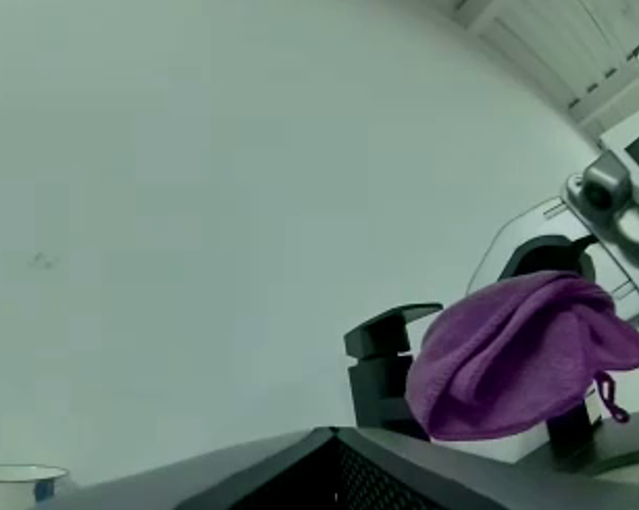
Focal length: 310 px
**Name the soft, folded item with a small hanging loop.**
a purple cloth

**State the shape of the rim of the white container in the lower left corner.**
round

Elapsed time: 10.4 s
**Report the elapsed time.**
10.4 s

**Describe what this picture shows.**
A purple cloth is draped over a black fixture in front of a plain pale wall, with a metallic fitting at the right and part of a gripper along the bottom edge.

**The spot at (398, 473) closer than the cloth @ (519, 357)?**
Yes.

